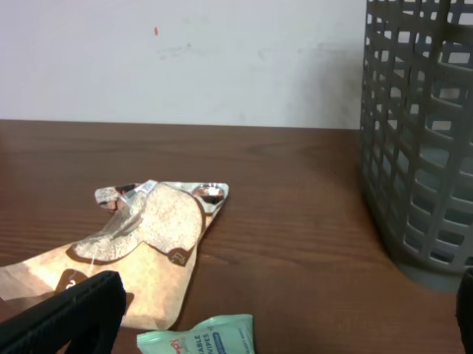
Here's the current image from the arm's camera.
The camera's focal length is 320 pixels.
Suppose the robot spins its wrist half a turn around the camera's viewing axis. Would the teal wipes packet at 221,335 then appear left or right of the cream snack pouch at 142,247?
left
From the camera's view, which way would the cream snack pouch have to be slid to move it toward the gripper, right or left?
right
